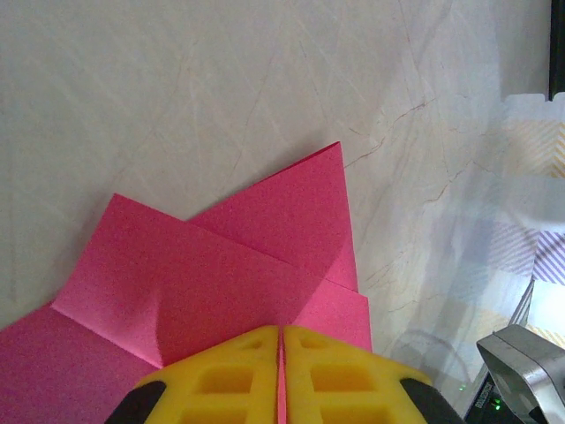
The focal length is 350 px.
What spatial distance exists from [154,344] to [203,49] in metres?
0.058

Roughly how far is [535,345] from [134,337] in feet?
0.588

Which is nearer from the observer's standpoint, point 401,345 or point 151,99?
point 151,99

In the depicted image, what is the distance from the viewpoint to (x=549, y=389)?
5.64 inches

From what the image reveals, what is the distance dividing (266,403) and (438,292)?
17.4 cm

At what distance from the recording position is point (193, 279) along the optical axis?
0.070 metres

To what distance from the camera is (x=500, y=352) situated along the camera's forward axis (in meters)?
0.166

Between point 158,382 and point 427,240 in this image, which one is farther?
point 427,240

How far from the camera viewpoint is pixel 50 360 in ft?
0.180

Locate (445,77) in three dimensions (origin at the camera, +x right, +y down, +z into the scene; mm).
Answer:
(75, -61, 154)

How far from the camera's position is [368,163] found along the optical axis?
0.388ft

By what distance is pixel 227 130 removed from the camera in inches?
2.90

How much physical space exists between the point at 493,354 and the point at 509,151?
0.182 meters

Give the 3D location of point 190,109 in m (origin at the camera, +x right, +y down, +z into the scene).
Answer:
(-0.017, -0.020, 0.066)

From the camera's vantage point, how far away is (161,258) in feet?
0.210

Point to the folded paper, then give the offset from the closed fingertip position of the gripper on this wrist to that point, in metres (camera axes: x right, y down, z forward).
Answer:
[221, 256], offset (-0.013, -0.026, -0.020)

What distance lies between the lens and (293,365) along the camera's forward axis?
0.068 metres

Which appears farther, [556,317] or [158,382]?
[556,317]
